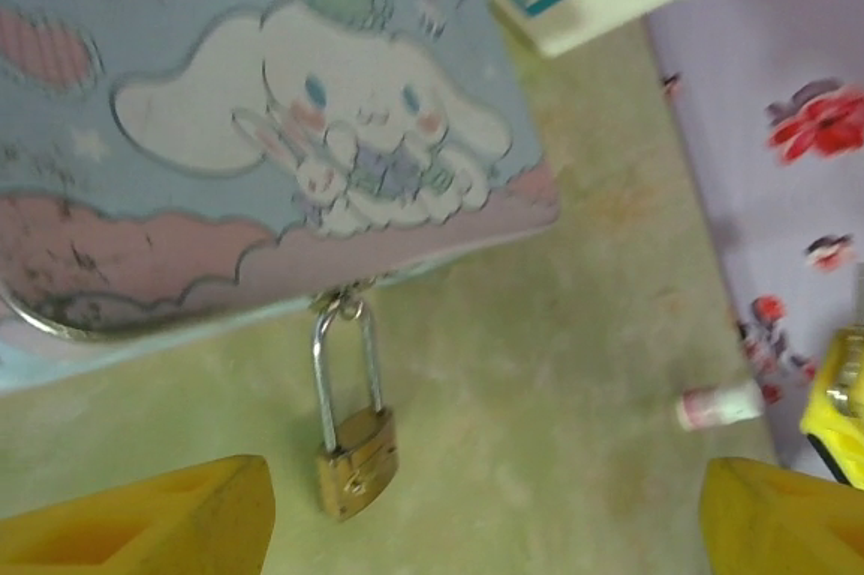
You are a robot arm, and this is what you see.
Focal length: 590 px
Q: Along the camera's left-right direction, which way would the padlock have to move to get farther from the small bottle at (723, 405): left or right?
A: left
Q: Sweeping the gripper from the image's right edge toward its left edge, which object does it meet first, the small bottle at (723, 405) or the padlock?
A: the small bottle
